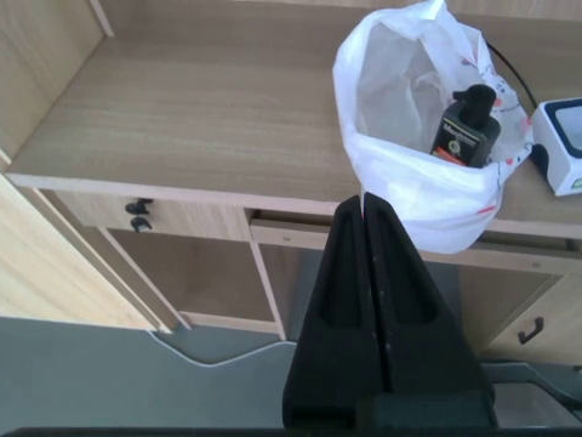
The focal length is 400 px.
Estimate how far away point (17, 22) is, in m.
0.509
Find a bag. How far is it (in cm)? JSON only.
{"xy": [412, 56], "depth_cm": 56.9}
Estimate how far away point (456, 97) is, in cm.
40.8
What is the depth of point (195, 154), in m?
0.520
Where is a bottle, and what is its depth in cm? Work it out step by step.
Position in the image: (469, 129)
Opposite edges: (442, 115), (499, 134)
Span in pixels = √((499 - 442)² + (134 - 115)²) = 60 px
True span ≈ 6.2 cm
Distance from the camera = focal length × true span / span in pixels = 400 × 6.2 / 60 = 41.3 cm
